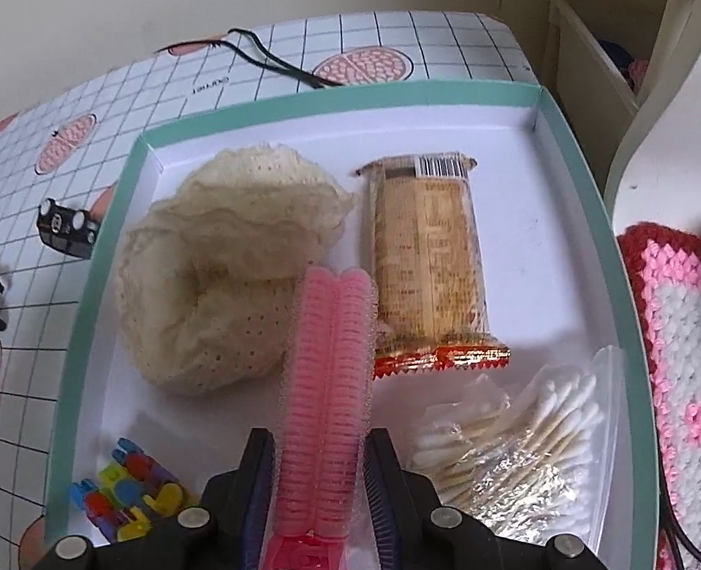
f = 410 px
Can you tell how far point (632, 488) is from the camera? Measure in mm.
roughly 110 mm
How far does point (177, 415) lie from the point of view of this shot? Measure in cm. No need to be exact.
roughly 16 cm
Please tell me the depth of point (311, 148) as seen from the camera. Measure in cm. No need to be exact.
roughly 22 cm
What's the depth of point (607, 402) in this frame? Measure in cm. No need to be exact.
roughly 12 cm
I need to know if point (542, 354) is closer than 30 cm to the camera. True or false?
true
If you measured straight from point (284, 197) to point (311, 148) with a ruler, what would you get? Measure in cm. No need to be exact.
roughly 8 cm
